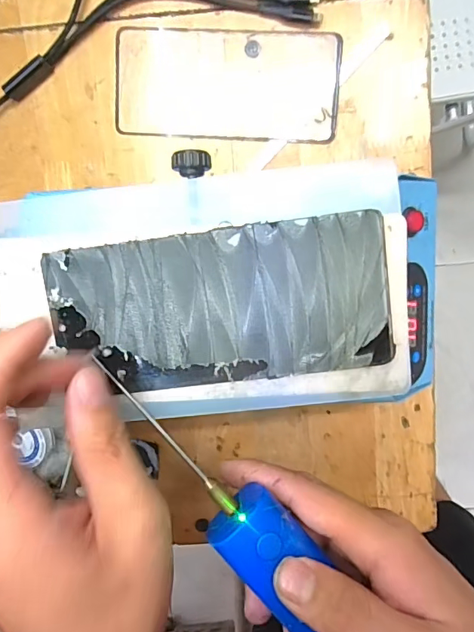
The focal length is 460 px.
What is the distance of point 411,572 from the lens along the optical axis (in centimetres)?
18.9

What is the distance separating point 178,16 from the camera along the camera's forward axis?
0.310 m

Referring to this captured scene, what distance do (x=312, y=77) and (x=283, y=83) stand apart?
20mm

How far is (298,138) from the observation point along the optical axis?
32.0cm

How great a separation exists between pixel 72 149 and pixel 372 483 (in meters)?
0.340

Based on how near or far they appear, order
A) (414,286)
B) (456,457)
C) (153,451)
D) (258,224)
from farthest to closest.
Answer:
1. (456,457)
2. (153,451)
3. (414,286)
4. (258,224)

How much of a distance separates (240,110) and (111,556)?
283 millimetres

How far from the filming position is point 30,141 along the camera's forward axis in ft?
1.079

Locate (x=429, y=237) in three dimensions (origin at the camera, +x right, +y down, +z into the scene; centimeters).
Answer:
(11.9, -4.9, 28.4)

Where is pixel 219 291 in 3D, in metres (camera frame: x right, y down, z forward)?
(-0.008, -0.011, 0.205)

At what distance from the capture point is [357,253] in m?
0.199

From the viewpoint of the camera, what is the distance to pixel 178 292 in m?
0.207

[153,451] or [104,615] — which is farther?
[153,451]

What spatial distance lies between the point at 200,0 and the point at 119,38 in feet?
0.197

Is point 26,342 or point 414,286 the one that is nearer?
point 26,342

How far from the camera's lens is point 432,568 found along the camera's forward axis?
0.631 feet

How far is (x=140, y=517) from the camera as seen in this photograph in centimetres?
17.5

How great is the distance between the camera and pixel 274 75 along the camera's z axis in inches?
12.42

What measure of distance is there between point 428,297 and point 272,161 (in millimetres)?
141

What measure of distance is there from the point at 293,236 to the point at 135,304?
0.077m

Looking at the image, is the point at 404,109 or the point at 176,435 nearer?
the point at 404,109

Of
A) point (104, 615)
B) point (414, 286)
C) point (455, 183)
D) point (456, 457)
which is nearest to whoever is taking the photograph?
point (104, 615)

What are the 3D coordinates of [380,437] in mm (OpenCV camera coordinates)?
(112, 95, 356)
